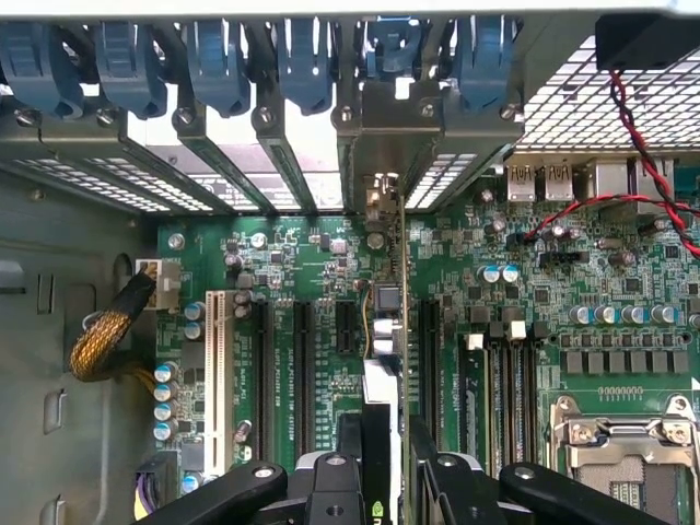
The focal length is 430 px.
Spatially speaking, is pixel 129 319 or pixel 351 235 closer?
pixel 129 319

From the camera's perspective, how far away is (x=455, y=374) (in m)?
0.212

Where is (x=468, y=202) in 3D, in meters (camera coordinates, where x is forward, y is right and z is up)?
(0.217, 0.060, 0.033)

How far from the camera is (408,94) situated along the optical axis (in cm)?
10.6

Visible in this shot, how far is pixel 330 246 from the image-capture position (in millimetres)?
217

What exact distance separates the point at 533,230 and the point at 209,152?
6.34 inches

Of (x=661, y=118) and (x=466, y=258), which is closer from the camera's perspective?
(x=661, y=118)

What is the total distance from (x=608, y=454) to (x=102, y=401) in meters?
0.233

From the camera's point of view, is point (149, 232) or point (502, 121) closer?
point (502, 121)

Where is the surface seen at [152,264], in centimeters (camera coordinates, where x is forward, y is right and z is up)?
(19.4, -8.9, 0.2)

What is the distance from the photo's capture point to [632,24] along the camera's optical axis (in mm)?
78

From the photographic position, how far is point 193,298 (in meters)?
0.215

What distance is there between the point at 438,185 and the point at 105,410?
16.7cm

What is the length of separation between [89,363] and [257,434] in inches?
3.59

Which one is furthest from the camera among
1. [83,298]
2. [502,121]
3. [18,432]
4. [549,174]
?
[549,174]

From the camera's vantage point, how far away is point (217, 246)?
21.7 centimetres

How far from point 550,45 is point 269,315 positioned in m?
0.163

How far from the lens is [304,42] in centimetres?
9.2

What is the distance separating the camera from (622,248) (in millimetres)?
215

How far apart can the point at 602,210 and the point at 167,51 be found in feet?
0.671

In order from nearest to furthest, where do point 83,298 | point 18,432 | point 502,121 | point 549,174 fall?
point 502,121, point 18,432, point 83,298, point 549,174

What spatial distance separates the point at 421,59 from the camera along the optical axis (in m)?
0.102

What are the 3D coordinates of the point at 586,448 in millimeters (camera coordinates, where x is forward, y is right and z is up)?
(204, 114, -87)
